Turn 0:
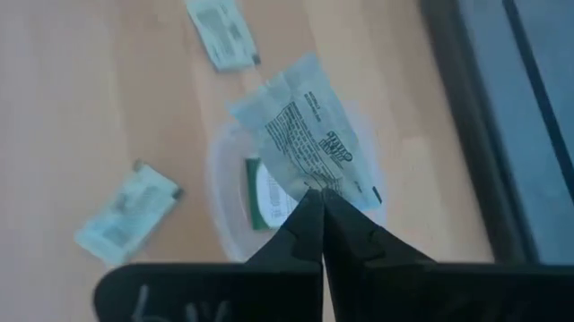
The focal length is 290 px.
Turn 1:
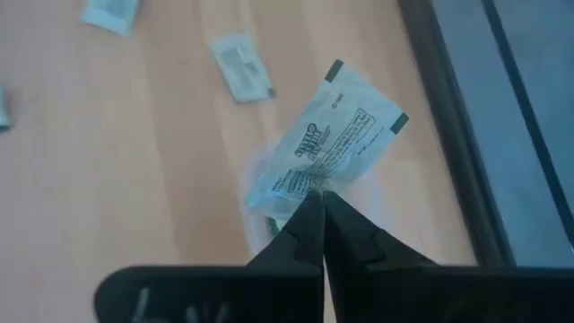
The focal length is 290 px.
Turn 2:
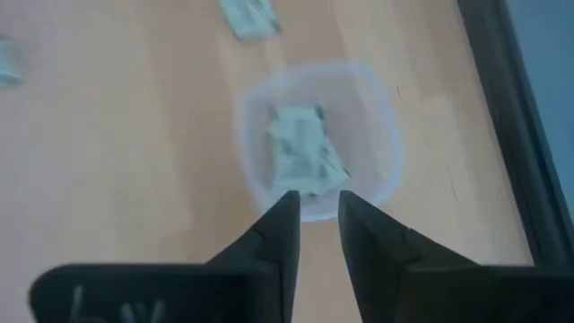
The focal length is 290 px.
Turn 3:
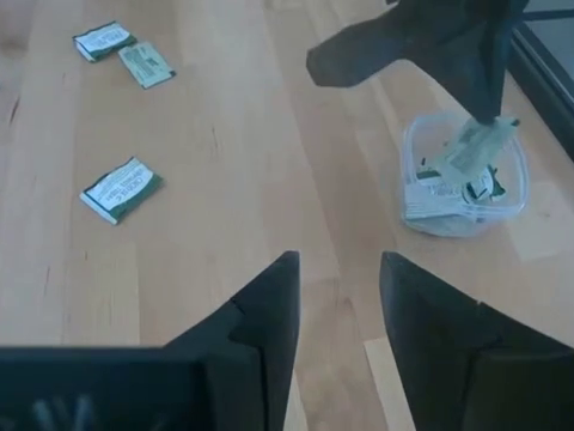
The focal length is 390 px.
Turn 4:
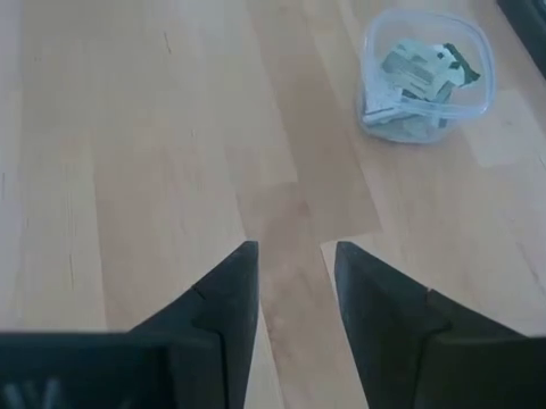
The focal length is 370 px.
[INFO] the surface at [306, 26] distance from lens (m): 0.32
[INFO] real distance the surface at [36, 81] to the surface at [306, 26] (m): 0.22
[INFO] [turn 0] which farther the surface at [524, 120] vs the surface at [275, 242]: surface at [524, 120]
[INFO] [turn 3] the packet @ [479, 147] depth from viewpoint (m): 0.26
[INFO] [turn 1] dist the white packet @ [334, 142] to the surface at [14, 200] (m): 0.21
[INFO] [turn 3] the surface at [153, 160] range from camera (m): 0.32
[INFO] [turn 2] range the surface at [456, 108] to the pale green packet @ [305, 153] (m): 0.12
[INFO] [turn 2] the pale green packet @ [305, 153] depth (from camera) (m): 0.20
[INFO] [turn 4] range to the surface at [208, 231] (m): 0.24
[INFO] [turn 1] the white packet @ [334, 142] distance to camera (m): 0.10
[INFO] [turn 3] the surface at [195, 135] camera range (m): 0.33
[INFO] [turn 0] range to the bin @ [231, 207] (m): 0.19
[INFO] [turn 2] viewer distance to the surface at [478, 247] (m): 0.22
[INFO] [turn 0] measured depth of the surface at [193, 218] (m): 0.18
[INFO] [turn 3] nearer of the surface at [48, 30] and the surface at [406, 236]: surface at [406, 236]
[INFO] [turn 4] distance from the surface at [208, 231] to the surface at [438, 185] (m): 0.17
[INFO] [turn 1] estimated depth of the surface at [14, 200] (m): 0.19
